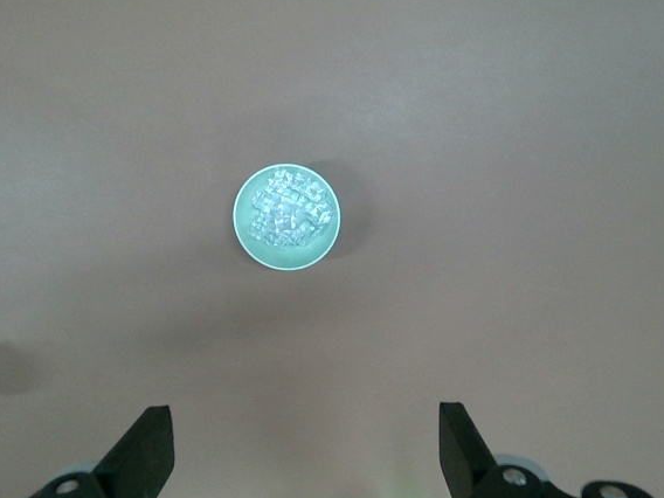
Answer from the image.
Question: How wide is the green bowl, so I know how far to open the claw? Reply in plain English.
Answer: About 13.6 centimeters.

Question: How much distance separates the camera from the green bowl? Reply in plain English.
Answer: 59.9 centimeters or so.

